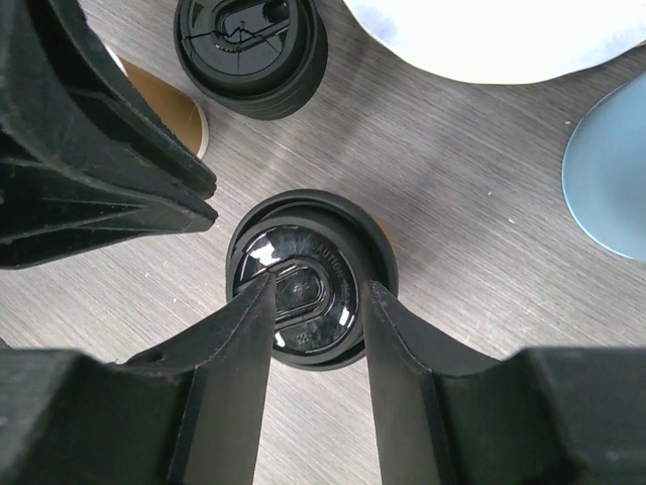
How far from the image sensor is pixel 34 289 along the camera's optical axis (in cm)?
38.8

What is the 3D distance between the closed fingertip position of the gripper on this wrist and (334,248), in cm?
2.9

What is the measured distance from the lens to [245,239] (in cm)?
18.6

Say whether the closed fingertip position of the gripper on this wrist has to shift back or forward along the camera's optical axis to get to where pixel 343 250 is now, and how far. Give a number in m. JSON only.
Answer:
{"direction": "forward", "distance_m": 0.022}

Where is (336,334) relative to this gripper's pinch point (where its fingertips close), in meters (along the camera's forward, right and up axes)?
(0.029, 0.008, -0.024)

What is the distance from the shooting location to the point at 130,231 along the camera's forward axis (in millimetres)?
153

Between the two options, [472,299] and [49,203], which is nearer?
[49,203]

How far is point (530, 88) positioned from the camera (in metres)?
0.23

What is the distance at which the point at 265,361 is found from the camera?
0.411 feet

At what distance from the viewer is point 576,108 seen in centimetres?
22.7

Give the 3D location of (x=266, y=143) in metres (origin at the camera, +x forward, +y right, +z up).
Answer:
(0.291, -0.042, 0.072)

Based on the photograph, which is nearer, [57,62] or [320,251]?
[57,62]

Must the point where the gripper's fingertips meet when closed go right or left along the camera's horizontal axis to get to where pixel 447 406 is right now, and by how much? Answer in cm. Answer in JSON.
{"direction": "right", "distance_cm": 1.9}

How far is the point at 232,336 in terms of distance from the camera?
88 millimetres

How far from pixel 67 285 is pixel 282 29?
0.31 m

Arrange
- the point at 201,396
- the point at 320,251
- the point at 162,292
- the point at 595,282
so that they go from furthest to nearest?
1. the point at 162,292
2. the point at 595,282
3. the point at 320,251
4. the point at 201,396

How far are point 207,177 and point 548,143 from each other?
0.20 m

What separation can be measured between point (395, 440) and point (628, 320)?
22.3cm

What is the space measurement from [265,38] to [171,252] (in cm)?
18.8

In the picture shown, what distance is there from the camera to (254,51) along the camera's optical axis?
0.748ft

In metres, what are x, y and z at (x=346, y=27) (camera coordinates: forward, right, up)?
(0.262, 0.015, 0.143)

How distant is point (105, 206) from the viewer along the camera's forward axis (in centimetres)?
13.4

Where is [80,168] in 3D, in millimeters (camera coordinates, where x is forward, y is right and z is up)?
(94, -59, 18)

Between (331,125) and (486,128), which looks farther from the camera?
(331,125)

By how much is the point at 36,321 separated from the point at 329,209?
1.218 feet

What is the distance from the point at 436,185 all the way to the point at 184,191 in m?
0.17

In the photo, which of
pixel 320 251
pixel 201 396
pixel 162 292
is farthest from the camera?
pixel 162 292
